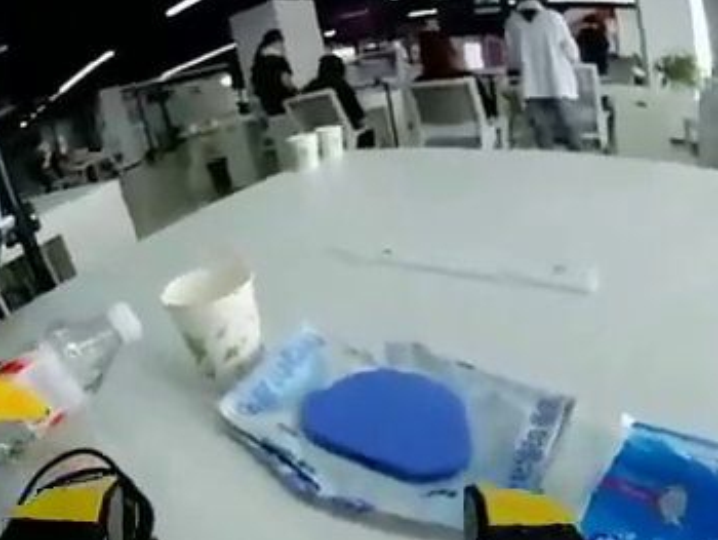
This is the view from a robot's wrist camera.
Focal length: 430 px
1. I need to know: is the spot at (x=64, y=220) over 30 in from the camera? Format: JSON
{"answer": true}
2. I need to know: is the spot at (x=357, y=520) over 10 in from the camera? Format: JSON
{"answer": false}
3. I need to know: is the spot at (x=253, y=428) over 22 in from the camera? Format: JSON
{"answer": false}
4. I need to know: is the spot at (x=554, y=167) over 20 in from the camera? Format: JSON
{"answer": true}
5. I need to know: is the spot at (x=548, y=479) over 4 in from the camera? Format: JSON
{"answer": true}
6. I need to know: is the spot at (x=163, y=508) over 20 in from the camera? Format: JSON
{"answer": false}
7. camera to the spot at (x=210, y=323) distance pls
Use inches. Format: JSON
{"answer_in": 11.3}
